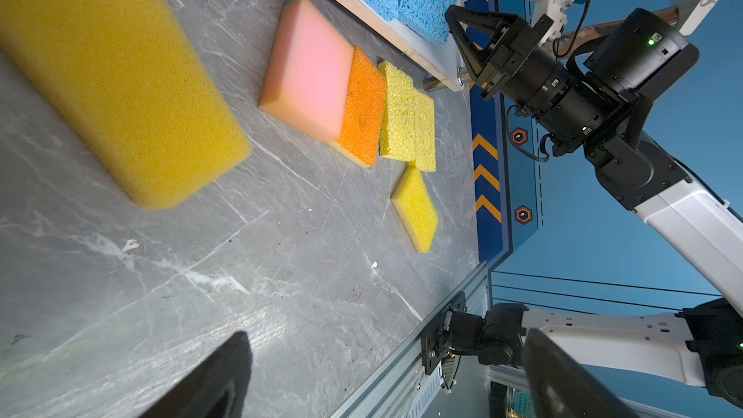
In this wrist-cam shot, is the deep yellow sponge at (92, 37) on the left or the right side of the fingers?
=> left
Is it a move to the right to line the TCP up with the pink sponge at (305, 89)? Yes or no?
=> no
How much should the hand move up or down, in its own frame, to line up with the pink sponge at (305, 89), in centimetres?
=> 5.0 up
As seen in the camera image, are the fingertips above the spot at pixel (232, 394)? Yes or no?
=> yes
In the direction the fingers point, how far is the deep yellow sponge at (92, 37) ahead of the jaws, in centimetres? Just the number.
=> 9.5
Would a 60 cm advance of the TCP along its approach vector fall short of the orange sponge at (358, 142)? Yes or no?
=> no
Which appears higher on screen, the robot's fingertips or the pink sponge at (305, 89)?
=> the pink sponge at (305, 89)
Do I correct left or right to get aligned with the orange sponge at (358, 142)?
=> left
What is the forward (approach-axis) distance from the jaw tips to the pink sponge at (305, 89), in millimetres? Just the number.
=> 191
